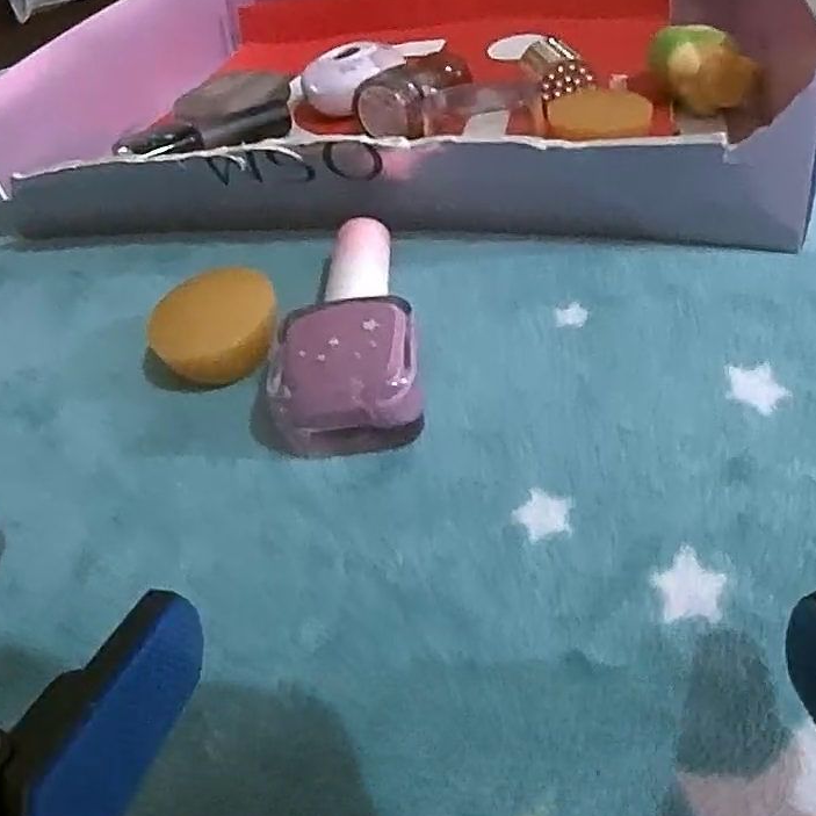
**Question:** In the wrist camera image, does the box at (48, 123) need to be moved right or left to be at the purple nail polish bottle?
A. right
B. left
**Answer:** A

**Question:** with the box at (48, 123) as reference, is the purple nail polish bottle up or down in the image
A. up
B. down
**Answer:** B

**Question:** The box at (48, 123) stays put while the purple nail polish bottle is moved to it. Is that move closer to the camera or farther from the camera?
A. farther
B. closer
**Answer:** A

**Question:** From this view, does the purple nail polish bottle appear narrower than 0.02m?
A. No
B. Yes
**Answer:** A

